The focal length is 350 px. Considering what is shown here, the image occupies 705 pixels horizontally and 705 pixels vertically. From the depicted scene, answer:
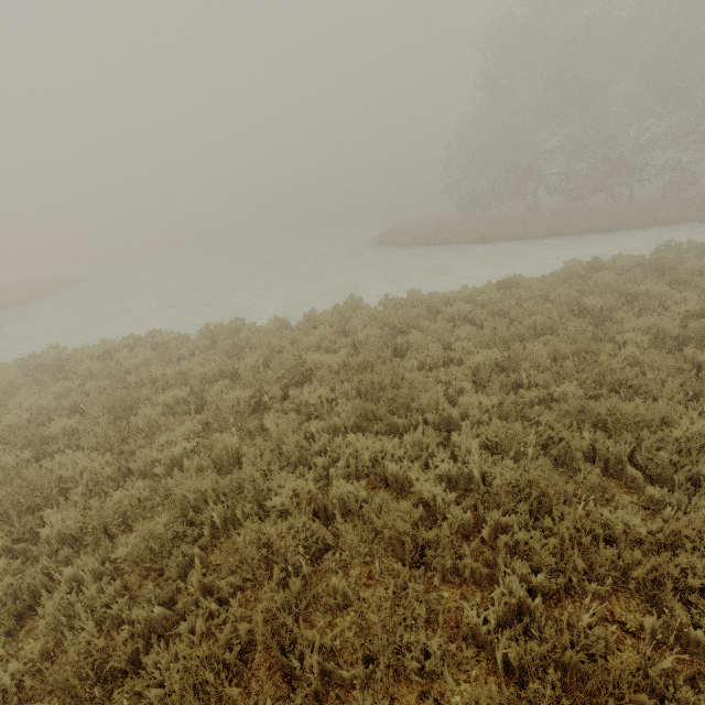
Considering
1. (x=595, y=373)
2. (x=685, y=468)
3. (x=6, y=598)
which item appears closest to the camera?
(x=6, y=598)

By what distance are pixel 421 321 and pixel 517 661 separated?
6.97 m

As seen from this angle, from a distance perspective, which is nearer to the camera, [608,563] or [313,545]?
[608,563]

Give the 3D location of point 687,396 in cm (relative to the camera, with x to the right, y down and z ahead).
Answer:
(480, 62, 504)

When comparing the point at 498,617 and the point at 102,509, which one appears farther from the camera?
the point at 102,509

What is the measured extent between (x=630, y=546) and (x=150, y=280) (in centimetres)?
3215

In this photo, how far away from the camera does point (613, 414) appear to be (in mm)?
4801

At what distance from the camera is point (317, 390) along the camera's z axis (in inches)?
243

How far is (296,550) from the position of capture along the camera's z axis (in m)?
3.58

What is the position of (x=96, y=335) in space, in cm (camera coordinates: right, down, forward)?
(-1070, -71, 1473)

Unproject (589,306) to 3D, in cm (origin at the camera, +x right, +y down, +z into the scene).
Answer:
(580, -112, 861)

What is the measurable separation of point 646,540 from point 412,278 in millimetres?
15344

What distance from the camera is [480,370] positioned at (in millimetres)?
6527

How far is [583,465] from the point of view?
4098 millimetres

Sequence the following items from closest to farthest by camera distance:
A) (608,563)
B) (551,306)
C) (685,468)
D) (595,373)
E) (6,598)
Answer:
(608,563)
(6,598)
(685,468)
(595,373)
(551,306)

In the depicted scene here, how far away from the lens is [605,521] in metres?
3.53

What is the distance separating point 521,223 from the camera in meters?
27.9

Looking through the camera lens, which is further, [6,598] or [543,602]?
[6,598]

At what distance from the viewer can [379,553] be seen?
3.68m

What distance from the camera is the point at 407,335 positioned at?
29.7 ft
